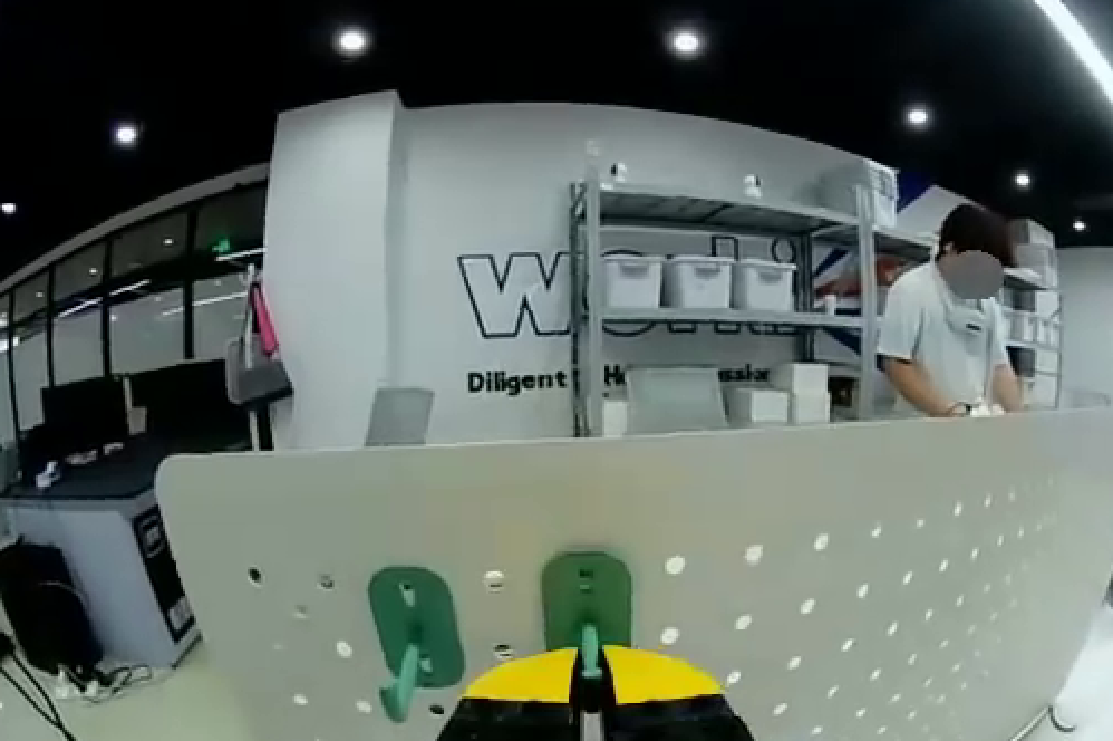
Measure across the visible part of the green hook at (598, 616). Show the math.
Physical size ≈ 2.4 cm
Endpoints: (545, 616), (630, 616)
Size in the image = 630 − 545 = 85 px
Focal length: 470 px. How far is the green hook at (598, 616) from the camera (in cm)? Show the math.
Depth = focal length × physical size / size in the image = 470 × 2.4 / 85 = 13.3 cm
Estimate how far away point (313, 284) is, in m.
2.02
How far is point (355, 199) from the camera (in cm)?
197.9
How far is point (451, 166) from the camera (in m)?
2.27
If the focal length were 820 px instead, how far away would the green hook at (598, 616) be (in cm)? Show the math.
Depth = focal length × physical size / size in the image = 820 × 2.4 / 85 = 23.2 cm
